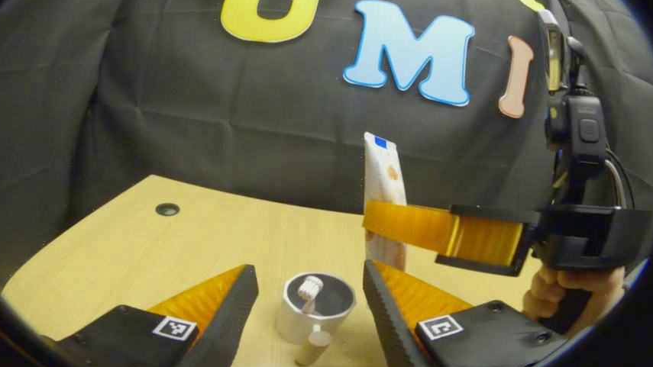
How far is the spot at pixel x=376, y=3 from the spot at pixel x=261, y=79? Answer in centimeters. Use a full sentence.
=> The 3D distance between the spot at pixel x=376, y=3 and the spot at pixel x=261, y=79 comes to 49.5 cm.
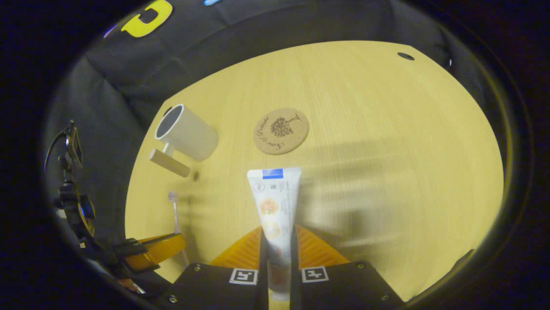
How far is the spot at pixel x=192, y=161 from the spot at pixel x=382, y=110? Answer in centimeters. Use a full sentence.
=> The 3D distance between the spot at pixel x=192, y=161 and the spot at pixel x=382, y=110 comes to 34.5 cm.
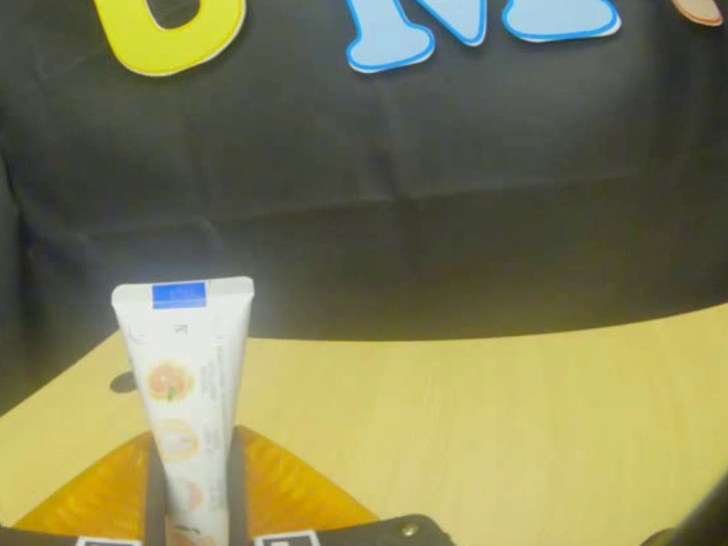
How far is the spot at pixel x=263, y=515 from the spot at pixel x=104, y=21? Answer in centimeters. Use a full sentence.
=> The 3D distance between the spot at pixel x=263, y=515 and the spot at pixel x=104, y=21 comes to 80.3 cm.
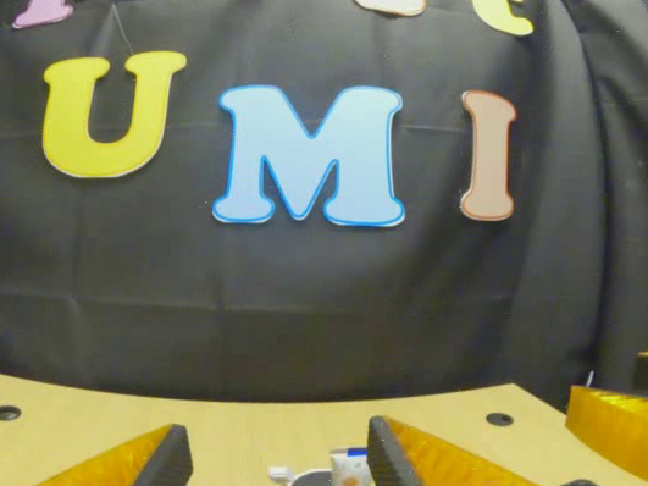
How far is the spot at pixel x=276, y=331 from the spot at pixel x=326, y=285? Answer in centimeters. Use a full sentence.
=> The 3D distance between the spot at pixel x=276, y=331 and the spot at pixel x=326, y=285 comes to 13.2 cm.
